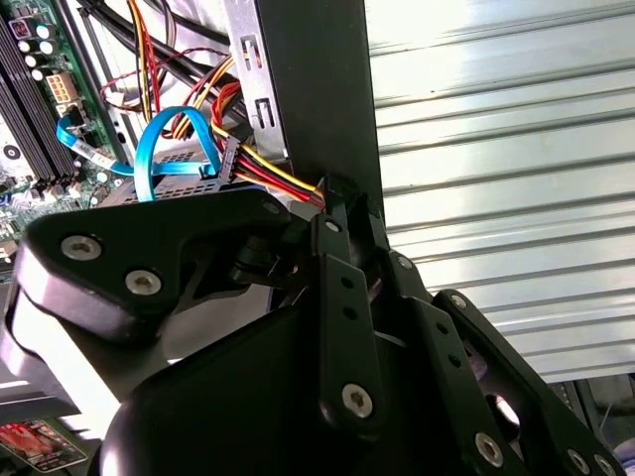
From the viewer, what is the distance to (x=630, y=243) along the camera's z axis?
39.0 centimetres

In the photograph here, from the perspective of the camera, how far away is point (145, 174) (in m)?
0.165

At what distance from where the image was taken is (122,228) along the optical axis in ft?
0.260

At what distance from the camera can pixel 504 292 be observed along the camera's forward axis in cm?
41.8

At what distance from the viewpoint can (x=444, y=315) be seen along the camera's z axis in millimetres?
102

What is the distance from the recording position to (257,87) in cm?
14.8

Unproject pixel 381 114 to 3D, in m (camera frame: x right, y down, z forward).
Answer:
(0.053, -0.100, 0.321)

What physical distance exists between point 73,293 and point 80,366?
0.014m

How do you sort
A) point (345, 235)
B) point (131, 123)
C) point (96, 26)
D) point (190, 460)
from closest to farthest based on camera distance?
point (190, 460), point (345, 235), point (96, 26), point (131, 123)

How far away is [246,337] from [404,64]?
0.284 meters

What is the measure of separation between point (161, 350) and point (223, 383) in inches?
0.71

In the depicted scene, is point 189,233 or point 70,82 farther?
point 70,82

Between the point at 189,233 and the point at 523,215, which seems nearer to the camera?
the point at 189,233

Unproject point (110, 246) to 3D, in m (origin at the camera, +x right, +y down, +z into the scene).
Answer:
(-0.039, 0.002, 0.074)

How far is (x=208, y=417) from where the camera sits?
60 mm

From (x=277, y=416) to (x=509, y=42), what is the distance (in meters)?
0.329

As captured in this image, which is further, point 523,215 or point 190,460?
point 523,215

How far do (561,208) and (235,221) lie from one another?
1.213 feet

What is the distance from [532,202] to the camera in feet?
1.198

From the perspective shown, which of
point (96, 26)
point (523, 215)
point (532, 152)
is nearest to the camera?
point (96, 26)

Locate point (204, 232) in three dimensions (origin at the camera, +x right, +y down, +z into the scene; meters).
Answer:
(-0.026, -0.001, 0.091)

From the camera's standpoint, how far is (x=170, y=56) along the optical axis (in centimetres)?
23.7
